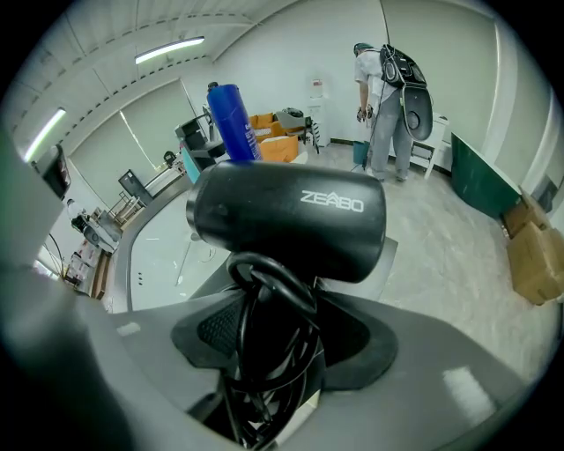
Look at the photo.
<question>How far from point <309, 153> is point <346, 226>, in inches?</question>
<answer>98.9 inches</answer>
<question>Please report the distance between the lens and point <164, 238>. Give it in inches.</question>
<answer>13.3 inches</answer>
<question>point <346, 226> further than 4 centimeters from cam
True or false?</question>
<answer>true</answer>
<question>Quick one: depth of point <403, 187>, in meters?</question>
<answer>1.194 meters</answer>
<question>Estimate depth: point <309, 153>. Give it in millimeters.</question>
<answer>2170 millimeters</answer>
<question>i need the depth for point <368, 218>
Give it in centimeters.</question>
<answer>7.2 centimeters</answer>
